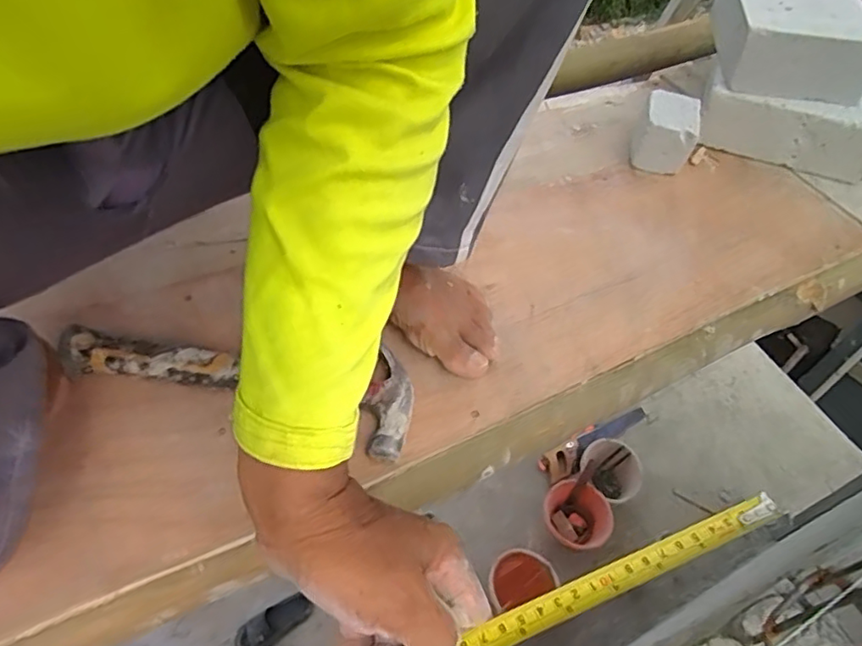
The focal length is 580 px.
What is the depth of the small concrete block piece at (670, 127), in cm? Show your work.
Edge pixels: (664, 89), (664, 175)
True span ≈ 10.1 cm
Span in pixels = 175 − 89 = 86 px
Distance = focal length × true span / span in pixels = 580 × 10.1 / 86 = 68.1 cm
